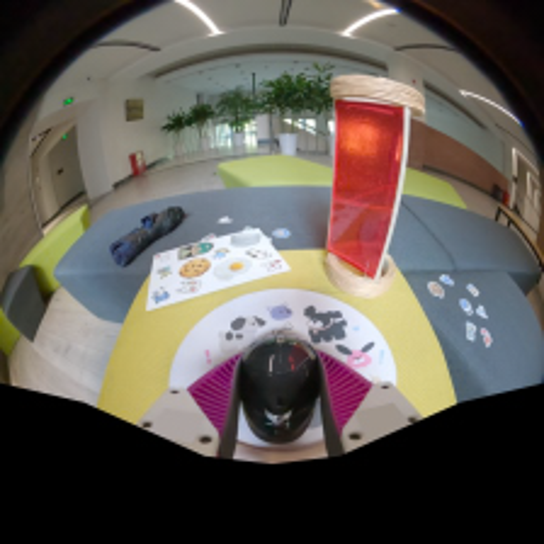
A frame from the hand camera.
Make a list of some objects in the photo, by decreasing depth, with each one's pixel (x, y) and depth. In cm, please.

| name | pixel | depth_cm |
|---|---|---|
| green potted plant | [176, 125] | 443.6 |
| green potted plant | [200, 115] | 439.4 |
| green potted plant | [236, 108] | 433.2 |
| red fire extinguisher box | [137, 163] | 374.8 |
| small sticker | [433, 287] | 31.4 |
| small sticker | [273, 265] | 31.0 |
| white sticker sheet | [193, 270] | 31.0 |
| small sticker | [188, 287] | 28.1 |
| small sticker | [159, 295] | 27.3 |
| red translucent lamp | [372, 115] | 14.1 |

